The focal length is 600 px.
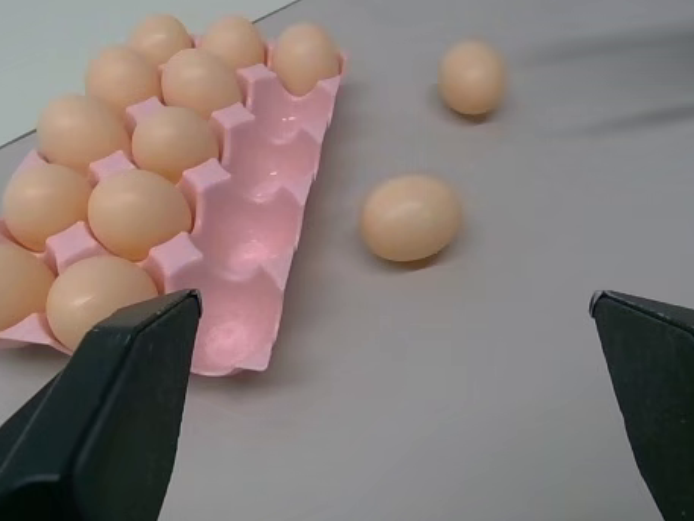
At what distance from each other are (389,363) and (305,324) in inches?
1.57

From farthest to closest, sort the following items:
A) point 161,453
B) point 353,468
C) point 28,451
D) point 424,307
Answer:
point 424,307
point 353,468
point 161,453
point 28,451

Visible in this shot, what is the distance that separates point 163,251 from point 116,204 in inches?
1.05

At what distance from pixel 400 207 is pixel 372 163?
0.079 metres

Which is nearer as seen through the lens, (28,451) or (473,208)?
(28,451)

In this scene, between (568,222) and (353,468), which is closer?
(353,468)

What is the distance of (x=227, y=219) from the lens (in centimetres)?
26.7

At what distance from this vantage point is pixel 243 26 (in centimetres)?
34.1

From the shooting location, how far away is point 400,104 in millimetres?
367

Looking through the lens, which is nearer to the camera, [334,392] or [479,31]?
[334,392]

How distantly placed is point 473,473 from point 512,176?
0.549 feet

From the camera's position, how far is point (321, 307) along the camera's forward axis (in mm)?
259

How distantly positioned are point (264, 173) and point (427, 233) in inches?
3.45

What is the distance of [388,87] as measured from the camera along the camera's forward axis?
1.244 ft

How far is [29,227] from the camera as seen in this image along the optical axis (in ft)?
0.796

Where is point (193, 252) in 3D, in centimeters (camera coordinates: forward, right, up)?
(23.6, -6.0, 0.3)

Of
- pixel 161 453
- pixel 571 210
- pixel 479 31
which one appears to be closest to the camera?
pixel 161 453

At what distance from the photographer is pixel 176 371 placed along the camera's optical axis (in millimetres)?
90

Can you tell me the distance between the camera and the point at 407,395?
228 mm

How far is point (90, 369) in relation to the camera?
0.070 meters

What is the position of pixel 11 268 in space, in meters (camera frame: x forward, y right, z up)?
(0.225, -0.128, -0.003)

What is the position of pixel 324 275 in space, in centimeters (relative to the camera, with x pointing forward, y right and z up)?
(27.2, -1.0, -0.7)

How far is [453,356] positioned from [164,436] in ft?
0.564
